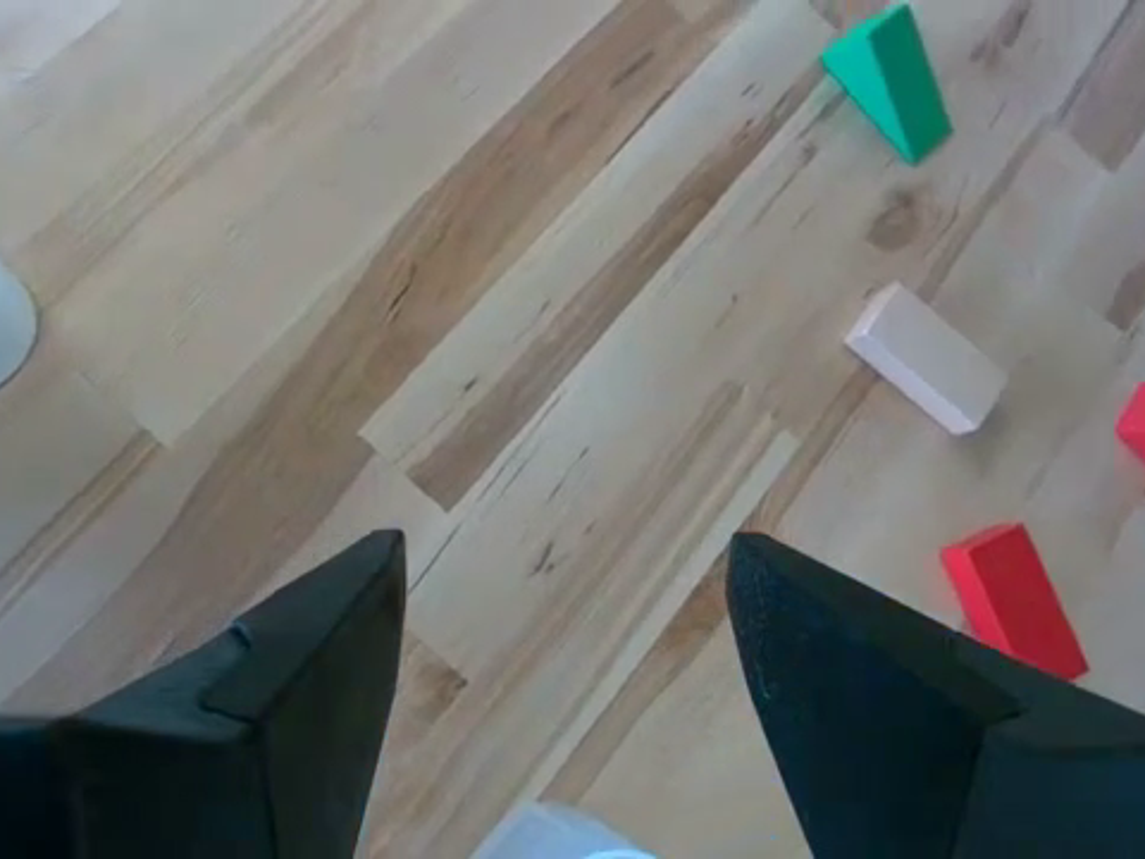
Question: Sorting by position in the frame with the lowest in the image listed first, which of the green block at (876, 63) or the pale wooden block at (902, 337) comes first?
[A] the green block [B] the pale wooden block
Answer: [B]

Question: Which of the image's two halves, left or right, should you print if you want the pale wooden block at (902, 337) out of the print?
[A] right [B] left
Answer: [B]

